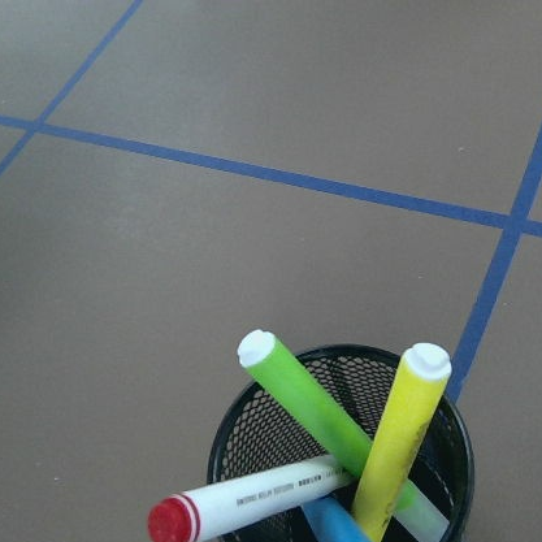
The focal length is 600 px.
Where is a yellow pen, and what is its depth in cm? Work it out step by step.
Pixel: (423, 371)
Edges: (376, 432), (418, 450)
Span in pixels = √((418 − 376)² + (450 − 432)²) = 46 px
Physical span ≈ 1.4 cm
Distance = focal length × physical span / span in pixels = 600 × 1.4 / 46 = 18.3 cm
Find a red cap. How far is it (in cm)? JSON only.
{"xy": [169, 519], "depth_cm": 16.9}
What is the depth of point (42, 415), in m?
0.360
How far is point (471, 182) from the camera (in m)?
0.366
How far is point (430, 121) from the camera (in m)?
0.400
